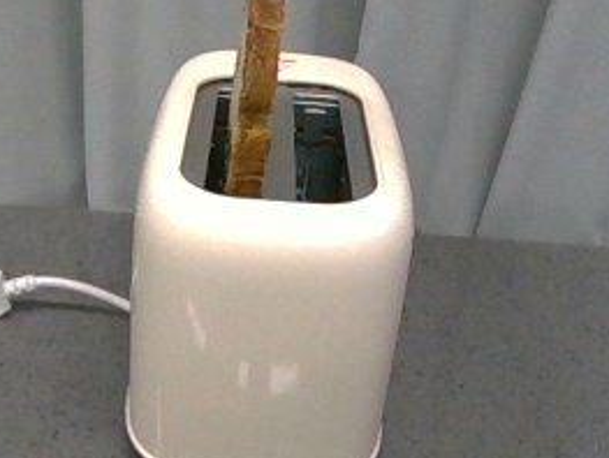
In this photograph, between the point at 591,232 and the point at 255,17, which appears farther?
the point at 591,232

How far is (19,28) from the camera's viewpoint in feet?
2.111

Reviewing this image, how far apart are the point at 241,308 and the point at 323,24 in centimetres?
31.3

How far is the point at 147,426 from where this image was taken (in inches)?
17.41

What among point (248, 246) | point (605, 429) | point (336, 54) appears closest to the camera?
point (248, 246)

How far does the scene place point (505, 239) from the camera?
73.4 centimetres

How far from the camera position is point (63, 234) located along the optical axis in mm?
672

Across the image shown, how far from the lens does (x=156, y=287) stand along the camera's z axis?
15.99 inches

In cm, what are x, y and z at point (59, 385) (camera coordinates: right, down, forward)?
(-14.3, 9.1, 52.2)

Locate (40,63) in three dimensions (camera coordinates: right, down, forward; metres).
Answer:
(-0.189, -0.118, 0.657)

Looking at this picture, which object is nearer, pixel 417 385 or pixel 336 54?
pixel 417 385

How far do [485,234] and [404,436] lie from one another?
24.4cm

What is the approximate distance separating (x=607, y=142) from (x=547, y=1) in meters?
0.111

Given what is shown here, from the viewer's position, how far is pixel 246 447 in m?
0.433

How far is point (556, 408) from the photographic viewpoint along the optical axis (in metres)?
0.558

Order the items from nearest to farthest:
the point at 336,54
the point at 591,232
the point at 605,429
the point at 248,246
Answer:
1. the point at 248,246
2. the point at 605,429
3. the point at 336,54
4. the point at 591,232

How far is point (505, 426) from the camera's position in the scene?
0.537m

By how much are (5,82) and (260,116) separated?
33.4cm

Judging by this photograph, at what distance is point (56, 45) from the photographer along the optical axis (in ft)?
2.135

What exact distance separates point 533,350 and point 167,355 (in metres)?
0.287

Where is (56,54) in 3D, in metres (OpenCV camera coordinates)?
(-0.176, -0.124, 0.654)

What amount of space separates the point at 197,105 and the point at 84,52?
0.206 meters
